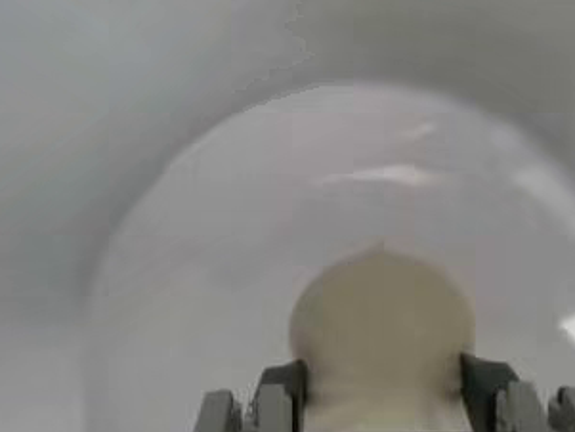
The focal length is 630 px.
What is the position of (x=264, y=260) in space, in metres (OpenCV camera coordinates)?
(-0.012, 0.025, 0.355)

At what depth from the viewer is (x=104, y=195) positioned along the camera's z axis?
13.99 inches

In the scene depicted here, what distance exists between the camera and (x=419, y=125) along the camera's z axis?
0.350 meters

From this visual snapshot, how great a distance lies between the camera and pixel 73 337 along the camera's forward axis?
351 millimetres

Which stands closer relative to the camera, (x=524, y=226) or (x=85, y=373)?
(x=85, y=373)

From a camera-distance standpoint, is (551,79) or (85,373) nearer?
(85,373)

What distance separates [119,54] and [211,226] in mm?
107

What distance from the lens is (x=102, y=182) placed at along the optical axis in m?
0.356

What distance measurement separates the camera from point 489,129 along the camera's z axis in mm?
348

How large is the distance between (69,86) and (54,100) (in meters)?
0.011

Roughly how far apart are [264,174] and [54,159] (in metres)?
0.113

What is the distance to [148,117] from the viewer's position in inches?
14.11

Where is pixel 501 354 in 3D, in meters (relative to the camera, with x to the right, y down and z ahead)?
(0.129, 0.084, 0.366)

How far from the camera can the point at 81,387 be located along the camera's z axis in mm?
330

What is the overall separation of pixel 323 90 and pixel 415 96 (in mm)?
51

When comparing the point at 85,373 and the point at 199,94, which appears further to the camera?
the point at 199,94

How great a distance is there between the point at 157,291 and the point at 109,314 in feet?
0.086

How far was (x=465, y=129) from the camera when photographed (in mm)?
350

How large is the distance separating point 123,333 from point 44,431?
0.070 metres

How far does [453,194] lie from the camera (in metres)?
0.363

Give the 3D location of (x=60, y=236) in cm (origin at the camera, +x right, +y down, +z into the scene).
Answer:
(-12.1, 1.1, 35.3)
